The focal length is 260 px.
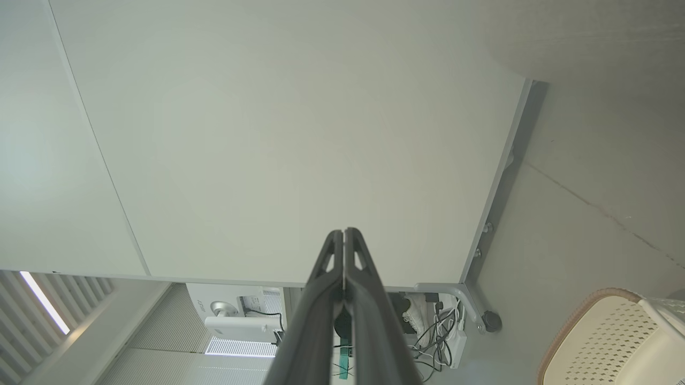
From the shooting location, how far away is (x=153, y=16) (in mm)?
508

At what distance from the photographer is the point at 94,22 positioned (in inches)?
20.25
